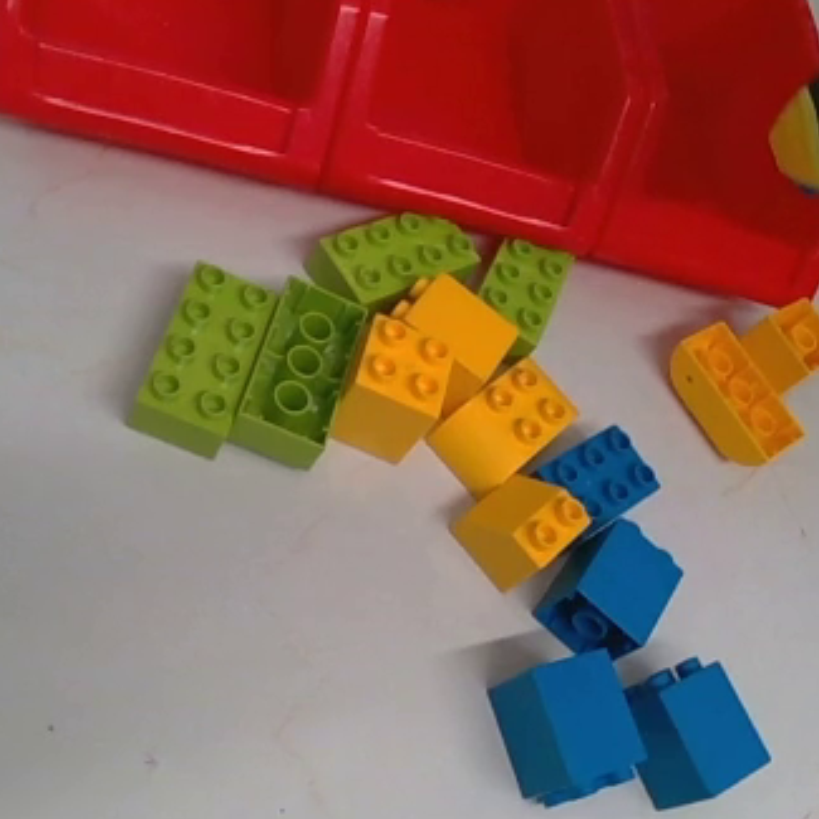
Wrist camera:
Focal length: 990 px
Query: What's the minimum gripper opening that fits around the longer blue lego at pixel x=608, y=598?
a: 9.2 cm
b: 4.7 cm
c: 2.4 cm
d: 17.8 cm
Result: b
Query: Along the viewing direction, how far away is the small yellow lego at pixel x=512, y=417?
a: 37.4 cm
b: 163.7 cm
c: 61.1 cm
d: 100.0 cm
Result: a
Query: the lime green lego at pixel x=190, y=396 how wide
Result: 3.0 cm
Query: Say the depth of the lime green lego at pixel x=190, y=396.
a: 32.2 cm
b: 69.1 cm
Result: a
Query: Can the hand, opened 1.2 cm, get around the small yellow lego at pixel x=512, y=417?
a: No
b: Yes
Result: a
